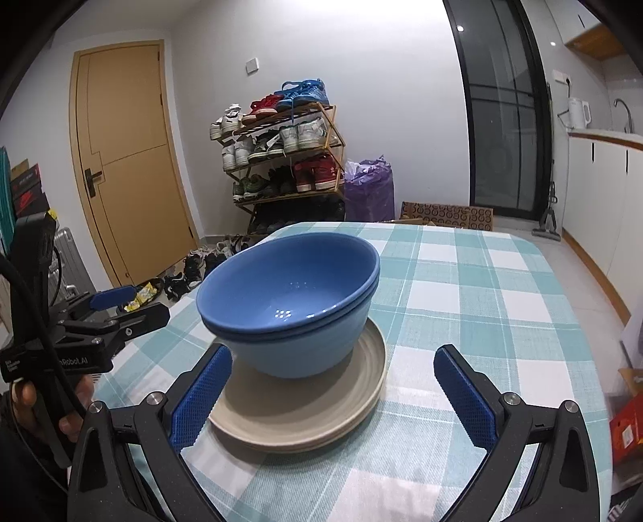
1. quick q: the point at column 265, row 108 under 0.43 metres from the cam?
no
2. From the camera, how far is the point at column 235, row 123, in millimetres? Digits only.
1061
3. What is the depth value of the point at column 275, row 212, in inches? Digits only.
56.4
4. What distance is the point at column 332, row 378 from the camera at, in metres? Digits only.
0.228
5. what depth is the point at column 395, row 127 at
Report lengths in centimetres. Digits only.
104.2
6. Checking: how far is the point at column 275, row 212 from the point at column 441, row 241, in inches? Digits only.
45.2
